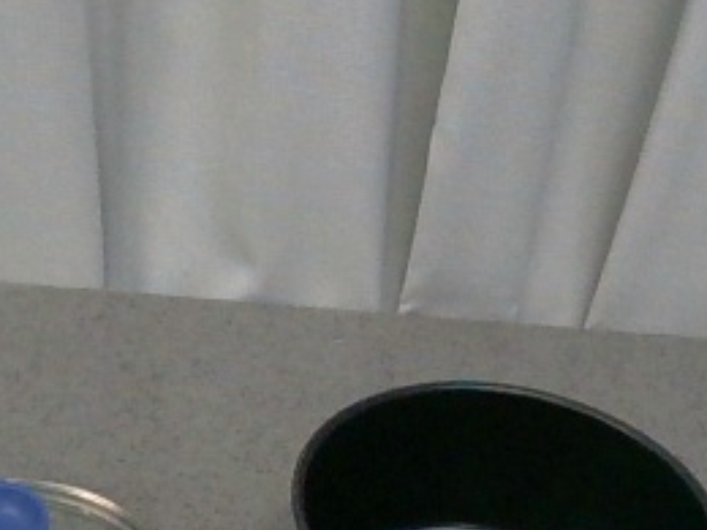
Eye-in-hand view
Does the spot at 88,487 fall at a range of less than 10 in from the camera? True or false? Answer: false
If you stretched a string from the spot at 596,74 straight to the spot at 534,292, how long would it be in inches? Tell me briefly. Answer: Straight line: 5.8 in.
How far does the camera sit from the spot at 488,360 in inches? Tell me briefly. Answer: Depth: 27.3 in.
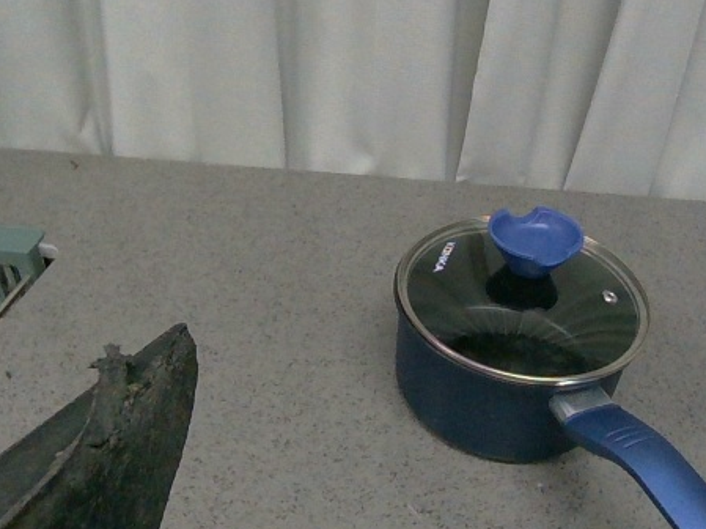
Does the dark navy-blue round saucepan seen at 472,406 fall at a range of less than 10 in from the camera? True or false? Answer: false
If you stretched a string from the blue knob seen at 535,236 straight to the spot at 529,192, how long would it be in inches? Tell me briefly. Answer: Straight line: 12.8 in.
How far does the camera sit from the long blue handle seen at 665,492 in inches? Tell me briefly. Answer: Depth: 11.2 in.
